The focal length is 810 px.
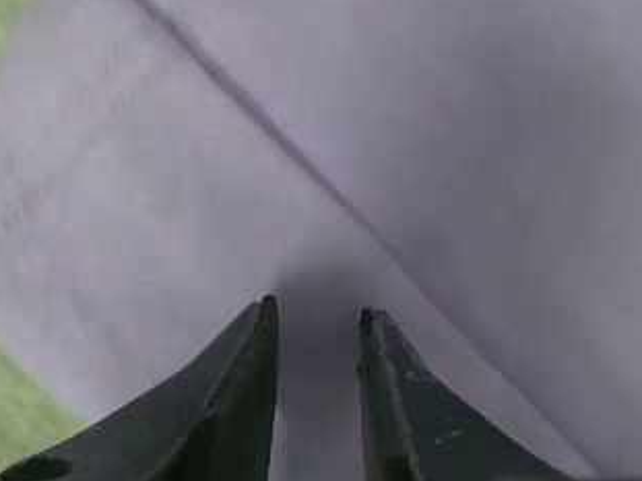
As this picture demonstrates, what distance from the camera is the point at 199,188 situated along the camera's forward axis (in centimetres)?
15.5

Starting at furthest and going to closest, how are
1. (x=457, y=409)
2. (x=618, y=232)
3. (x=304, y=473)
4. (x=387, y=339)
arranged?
(x=304, y=473) → (x=618, y=232) → (x=387, y=339) → (x=457, y=409)

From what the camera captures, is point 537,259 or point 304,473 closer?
point 537,259

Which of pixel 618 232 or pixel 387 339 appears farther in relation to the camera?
pixel 618 232

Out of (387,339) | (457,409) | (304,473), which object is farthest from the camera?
(304,473)

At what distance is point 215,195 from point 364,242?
0.03 metres

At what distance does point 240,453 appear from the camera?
11.9cm

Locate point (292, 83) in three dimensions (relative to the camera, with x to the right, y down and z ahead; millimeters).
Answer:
(-5, -28, 146)

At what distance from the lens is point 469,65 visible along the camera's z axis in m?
0.14

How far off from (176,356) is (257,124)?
0.05 m

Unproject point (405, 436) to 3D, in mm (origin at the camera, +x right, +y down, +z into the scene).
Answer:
(9, 21, 88)

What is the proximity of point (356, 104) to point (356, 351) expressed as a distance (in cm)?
5.0

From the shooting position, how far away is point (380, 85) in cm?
14.4

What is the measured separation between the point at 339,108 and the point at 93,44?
46 millimetres

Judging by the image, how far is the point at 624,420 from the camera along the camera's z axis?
16.1 cm

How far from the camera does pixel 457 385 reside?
163 millimetres

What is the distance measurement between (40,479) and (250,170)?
0.09 meters

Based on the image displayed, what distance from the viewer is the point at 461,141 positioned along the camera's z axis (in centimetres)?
14.5

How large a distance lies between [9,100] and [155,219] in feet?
0.12

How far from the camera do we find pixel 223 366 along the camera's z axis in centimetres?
11.3

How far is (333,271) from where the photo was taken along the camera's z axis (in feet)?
0.52

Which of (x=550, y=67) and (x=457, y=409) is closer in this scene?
(x=457, y=409)

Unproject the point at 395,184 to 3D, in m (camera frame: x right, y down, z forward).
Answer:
(0.014, -0.010, 0.150)
